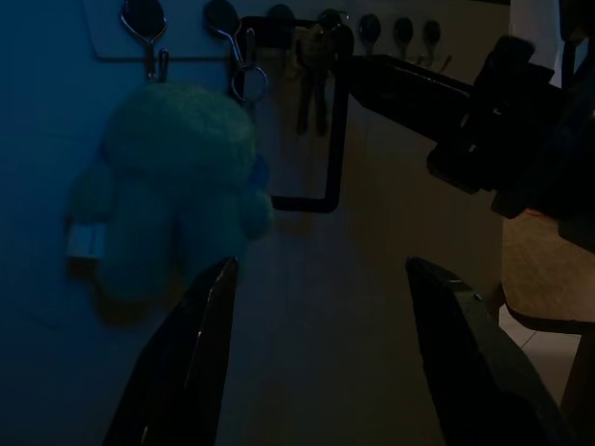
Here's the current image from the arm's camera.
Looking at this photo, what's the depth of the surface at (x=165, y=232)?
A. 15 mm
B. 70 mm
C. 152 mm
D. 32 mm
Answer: C
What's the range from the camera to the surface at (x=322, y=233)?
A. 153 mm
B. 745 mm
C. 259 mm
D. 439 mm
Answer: C
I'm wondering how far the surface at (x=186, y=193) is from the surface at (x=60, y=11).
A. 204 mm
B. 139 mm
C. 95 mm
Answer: C
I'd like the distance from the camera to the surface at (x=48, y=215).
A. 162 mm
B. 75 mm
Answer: A
